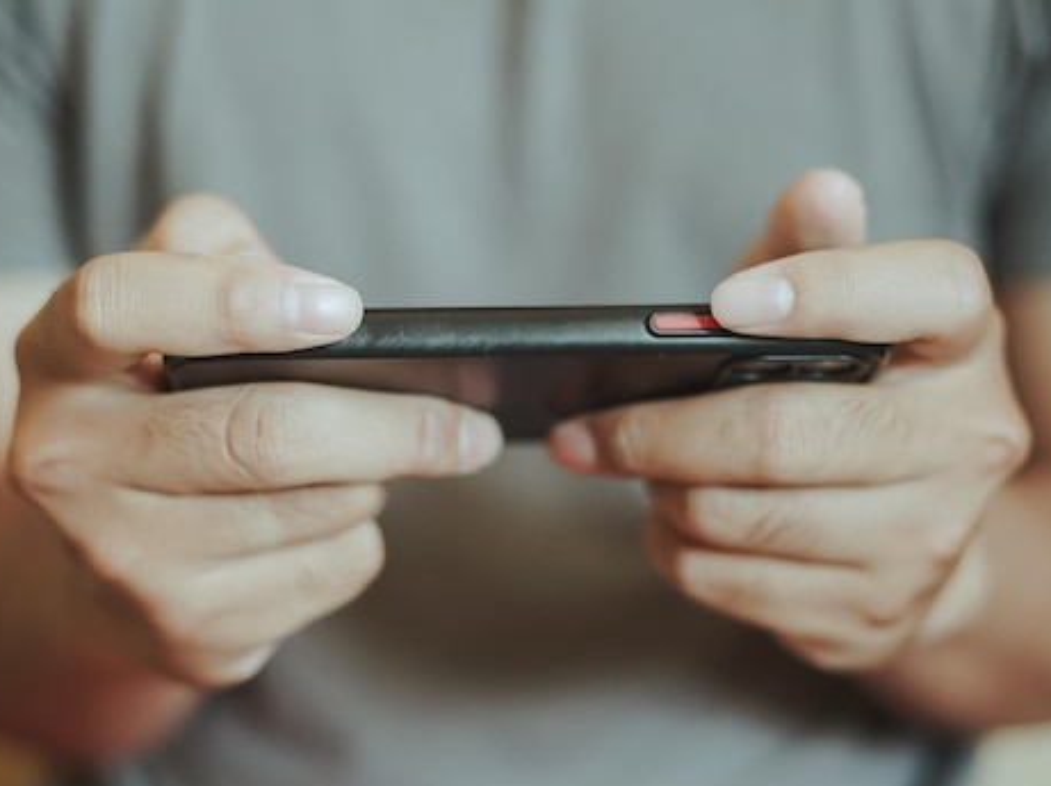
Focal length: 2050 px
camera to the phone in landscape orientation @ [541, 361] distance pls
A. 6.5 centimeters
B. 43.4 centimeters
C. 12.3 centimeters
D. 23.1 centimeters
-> B.
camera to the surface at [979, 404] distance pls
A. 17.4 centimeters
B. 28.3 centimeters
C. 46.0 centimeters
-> C.
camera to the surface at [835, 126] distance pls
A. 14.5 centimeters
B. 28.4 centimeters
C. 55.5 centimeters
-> C.
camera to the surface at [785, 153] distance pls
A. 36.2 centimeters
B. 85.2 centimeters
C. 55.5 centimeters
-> C.
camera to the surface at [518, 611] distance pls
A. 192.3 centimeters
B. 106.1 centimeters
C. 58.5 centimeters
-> C.
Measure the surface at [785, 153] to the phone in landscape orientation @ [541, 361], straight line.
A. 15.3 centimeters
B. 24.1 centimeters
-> A.
